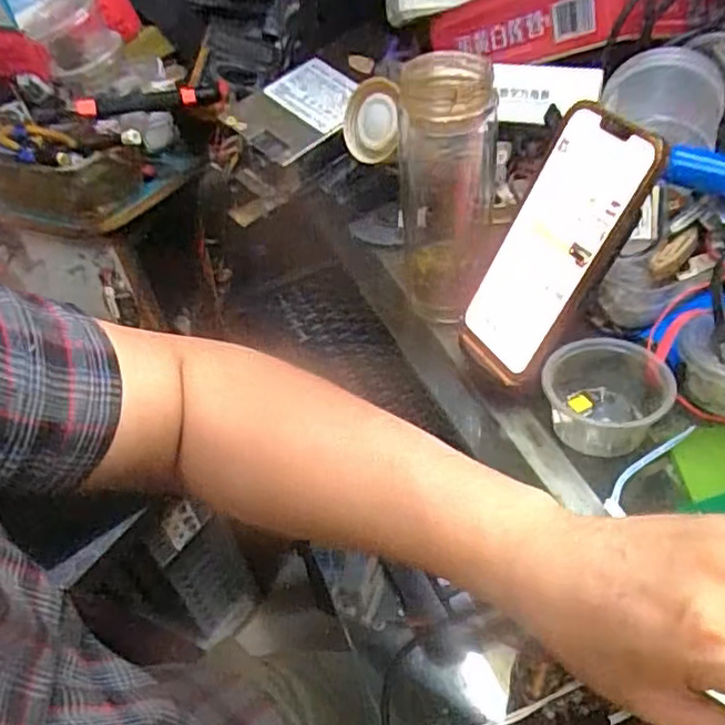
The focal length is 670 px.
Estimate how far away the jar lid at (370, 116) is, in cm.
55.6
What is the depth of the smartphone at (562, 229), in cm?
42.7
